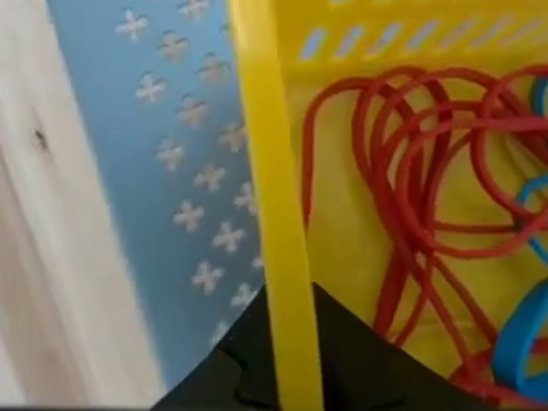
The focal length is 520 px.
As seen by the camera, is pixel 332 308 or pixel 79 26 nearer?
pixel 332 308

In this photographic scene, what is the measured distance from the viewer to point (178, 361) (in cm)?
13.1

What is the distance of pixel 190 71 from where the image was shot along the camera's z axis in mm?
127

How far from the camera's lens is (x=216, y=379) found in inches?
2.51

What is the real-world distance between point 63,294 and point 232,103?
202mm

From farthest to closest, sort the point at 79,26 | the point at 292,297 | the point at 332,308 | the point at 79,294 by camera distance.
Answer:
1. the point at 79,294
2. the point at 79,26
3. the point at 332,308
4. the point at 292,297

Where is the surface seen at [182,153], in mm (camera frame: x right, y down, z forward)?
(-22, -13, 128)

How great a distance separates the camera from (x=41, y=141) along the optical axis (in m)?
0.277

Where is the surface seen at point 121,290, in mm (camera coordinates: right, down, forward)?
(-84, 47, 284)

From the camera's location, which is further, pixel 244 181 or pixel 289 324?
pixel 244 181

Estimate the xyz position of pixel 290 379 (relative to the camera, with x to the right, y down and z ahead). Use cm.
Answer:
(0.2, 2.1, 6.2)

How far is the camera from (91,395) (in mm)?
287

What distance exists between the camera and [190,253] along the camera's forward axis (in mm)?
130

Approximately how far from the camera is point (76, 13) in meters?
0.125

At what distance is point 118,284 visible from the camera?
28.4 cm

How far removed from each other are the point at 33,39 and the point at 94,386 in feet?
0.632

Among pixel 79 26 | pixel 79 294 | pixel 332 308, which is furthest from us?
pixel 79 294

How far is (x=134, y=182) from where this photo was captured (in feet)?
0.421

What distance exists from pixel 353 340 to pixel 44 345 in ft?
0.844

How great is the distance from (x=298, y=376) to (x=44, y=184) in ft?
0.831

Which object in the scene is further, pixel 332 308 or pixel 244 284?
pixel 244 284

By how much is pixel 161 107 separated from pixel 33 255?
0.193 metres
